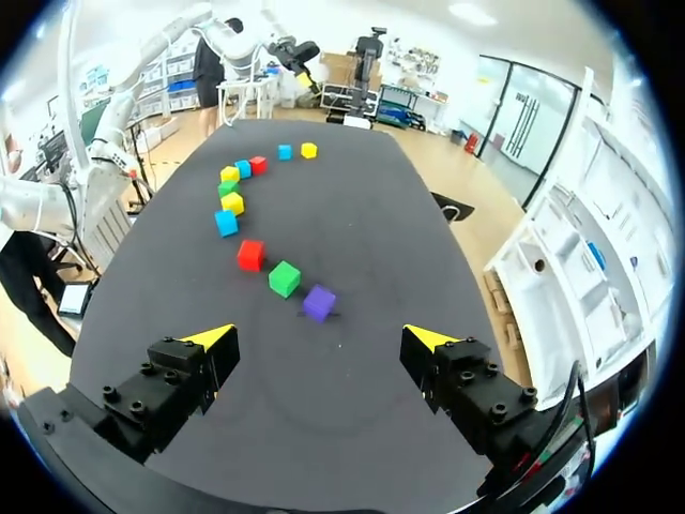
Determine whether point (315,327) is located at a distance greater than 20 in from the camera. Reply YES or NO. NO
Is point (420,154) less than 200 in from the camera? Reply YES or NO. YES
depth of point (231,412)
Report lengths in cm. 18.2
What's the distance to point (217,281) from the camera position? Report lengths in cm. 29.3
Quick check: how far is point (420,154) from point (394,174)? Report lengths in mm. 2645
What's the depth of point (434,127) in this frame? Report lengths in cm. 372.4
